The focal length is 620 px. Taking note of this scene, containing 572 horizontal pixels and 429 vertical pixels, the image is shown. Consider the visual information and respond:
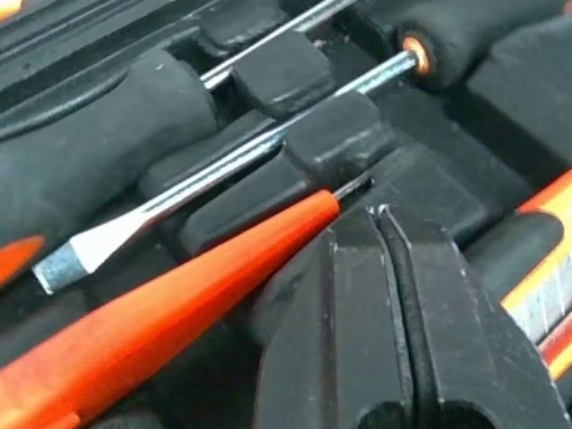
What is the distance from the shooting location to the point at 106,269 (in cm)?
12.3

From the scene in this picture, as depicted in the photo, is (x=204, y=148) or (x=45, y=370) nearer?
(x=45, y=370)

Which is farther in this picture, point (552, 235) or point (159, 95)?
point (159, 95)

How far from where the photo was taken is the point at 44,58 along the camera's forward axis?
0.134 meters

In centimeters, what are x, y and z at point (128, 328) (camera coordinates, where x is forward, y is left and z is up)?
(10.6, 2.6, -1.9)

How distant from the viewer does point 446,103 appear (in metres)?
0.138

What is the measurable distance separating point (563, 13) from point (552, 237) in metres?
0.073

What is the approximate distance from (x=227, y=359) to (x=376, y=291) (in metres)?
0.050

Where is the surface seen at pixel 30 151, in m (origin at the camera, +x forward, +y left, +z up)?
(0.124, 0.050, 0.012)

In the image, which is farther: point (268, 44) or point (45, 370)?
point (268, 44)

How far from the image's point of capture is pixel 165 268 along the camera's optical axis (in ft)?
0.406

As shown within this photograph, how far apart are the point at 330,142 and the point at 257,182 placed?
0.66 inches

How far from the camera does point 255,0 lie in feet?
0.481

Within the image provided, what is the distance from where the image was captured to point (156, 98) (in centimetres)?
12.9

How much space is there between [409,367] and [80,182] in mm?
84

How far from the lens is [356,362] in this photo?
6.1cm

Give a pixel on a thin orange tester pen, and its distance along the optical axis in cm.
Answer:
(66, 383), 10.2 cm

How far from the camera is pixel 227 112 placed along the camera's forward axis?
0.137 metres
